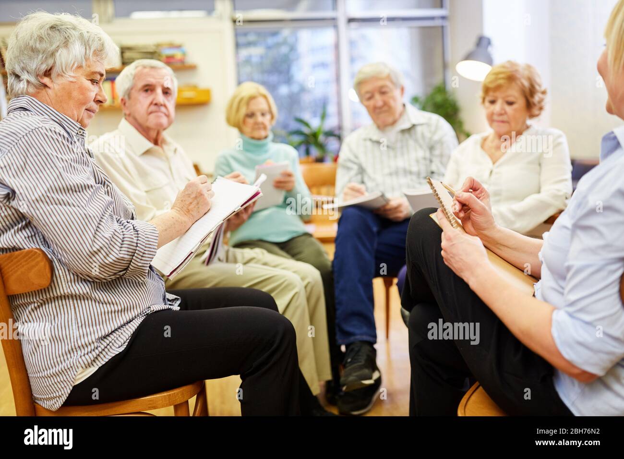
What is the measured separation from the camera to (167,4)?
5371 millimetres

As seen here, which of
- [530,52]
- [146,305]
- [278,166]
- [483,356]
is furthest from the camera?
[530,52]

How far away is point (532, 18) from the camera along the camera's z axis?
396cm

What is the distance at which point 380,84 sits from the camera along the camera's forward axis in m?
2.53

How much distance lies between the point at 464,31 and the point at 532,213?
376cm

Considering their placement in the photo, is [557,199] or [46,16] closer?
[46,16]

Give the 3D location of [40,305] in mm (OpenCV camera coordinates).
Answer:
(-556, 154, 1109)

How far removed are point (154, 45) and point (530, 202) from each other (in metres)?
4.17

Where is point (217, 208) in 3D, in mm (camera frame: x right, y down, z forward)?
(-252, -57, 1441)

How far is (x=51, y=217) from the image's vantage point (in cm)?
104

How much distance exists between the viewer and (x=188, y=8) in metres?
5.40

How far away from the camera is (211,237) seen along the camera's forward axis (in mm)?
1839

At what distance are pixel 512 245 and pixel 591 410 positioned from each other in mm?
424

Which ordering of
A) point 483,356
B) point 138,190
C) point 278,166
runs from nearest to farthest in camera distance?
point 483,356, point 138,190, point 278,166

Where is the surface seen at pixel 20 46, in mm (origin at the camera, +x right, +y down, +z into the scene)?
(-617, -388, 1149)

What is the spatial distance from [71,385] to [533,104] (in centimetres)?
190

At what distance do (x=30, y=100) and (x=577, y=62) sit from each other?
130 inches

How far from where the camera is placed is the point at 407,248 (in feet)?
4.17

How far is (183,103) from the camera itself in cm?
532

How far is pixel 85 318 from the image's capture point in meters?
1.12

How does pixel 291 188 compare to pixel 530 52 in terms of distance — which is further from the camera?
pixel 530 52
